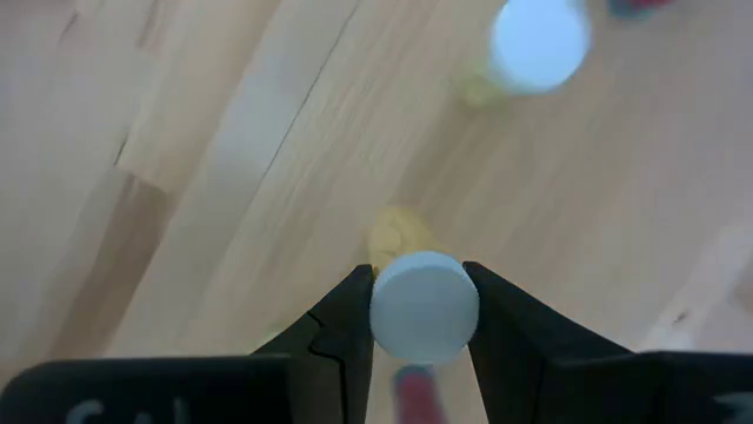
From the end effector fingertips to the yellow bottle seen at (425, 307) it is 0.9 in.
